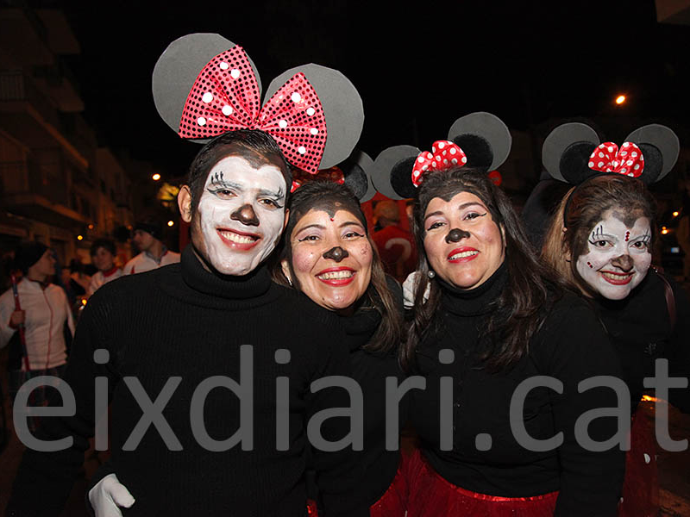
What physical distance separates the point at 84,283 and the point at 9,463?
6.91 metres

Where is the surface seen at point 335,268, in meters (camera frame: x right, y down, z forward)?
(-0.04, 0.04, 2.11)

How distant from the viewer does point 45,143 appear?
21.2 meters

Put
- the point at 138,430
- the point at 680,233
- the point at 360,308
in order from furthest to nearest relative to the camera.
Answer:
the point at 680,233, the point at 360,308, the point at 138,430

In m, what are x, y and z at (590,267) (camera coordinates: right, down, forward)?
(1.11, 0.04, 2.15)

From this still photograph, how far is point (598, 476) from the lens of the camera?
5.23ft

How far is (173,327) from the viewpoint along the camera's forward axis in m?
1.58

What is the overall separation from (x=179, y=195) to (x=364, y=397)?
111 centimetres

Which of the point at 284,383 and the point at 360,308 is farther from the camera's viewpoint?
the point at 360,308

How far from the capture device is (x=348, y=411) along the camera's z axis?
194cm

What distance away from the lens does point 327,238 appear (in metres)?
2.19

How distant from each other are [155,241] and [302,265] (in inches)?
148

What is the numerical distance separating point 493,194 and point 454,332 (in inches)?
24.2

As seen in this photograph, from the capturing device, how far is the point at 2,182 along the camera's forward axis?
15865mm

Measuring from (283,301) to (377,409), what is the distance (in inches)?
26.9

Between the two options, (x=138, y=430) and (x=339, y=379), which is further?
(x=339, y=379)

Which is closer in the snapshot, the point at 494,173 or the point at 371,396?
the point at 371,396

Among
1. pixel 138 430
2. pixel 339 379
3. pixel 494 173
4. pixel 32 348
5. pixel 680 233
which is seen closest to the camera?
pixel 138 430

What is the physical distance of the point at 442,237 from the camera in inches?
78.0

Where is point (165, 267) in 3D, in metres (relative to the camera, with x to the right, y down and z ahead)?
(-0.64, 0.03, 1.72)

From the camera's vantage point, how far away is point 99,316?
1.58 metres

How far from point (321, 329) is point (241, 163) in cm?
66

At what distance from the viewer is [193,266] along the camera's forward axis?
1644 mm
